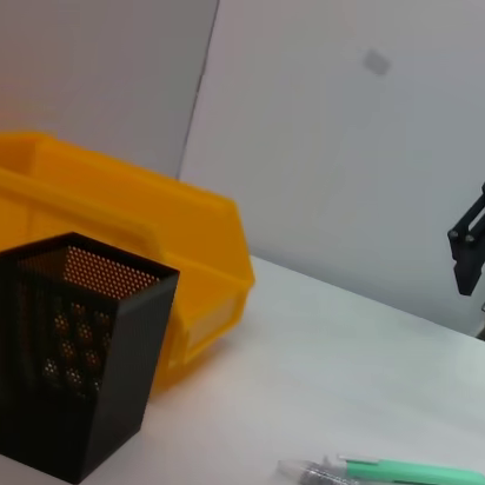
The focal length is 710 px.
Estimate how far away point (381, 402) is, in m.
0.598
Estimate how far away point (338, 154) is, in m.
0.859
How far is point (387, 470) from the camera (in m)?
0.476
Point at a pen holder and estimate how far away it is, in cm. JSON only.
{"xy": [78, 309], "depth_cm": 35.9}
